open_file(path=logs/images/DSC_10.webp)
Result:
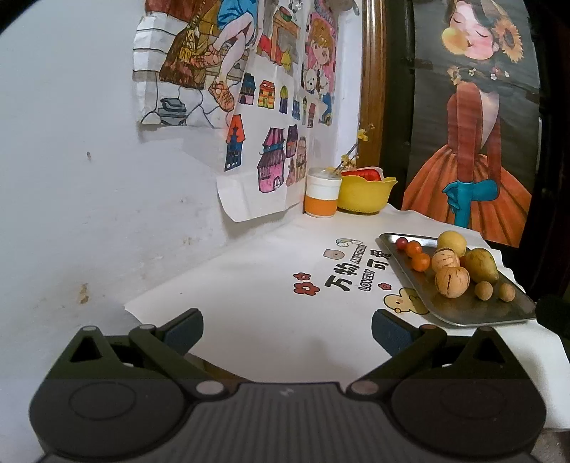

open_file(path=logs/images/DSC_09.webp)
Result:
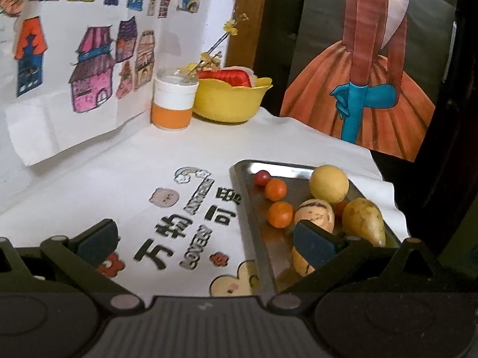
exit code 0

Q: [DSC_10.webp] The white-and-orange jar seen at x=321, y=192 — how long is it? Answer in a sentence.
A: The longest measurement of the white-and-orange jar seen at x=321, y=192 is around 4.7 in.
